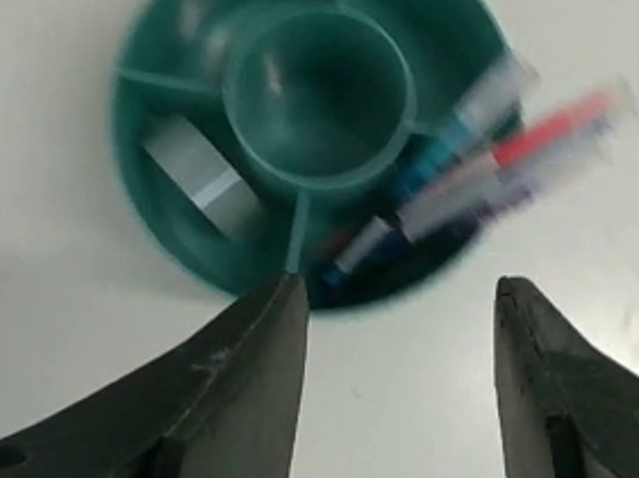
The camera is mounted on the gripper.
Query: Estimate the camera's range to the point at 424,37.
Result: 37.0 centimetres
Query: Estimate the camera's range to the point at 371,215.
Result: 34.4 centimetres
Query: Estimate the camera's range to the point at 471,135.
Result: 31.0 centimetres
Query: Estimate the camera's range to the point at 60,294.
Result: 41.0 centimetres
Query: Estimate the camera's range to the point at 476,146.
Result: 32.2 centimetres
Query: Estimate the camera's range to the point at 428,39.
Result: 36.9 centimetres
